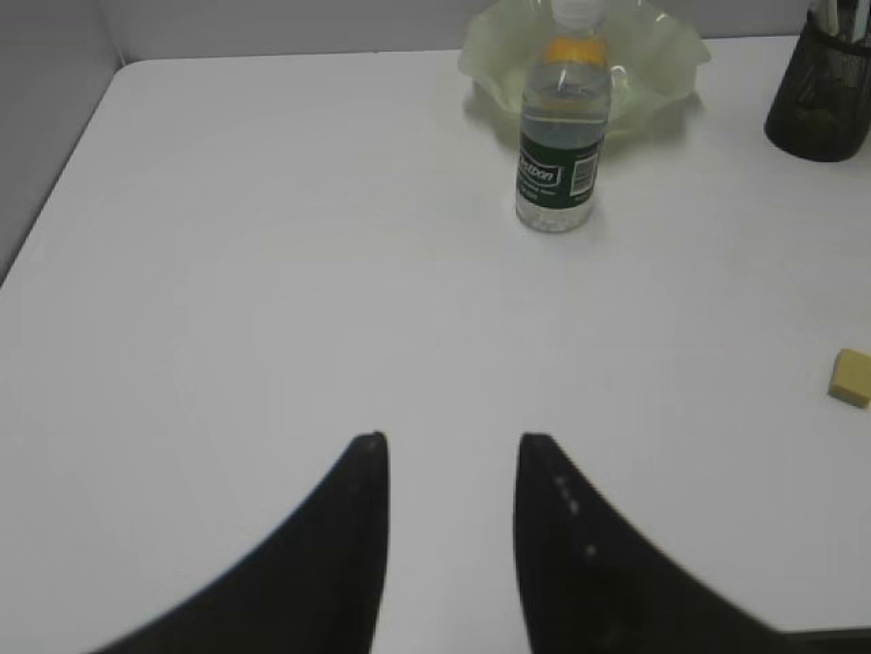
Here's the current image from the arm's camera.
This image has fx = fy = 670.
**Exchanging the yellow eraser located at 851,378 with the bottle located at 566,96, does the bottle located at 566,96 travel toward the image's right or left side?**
right

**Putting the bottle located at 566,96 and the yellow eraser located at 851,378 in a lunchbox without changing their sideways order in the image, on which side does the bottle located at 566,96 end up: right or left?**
left

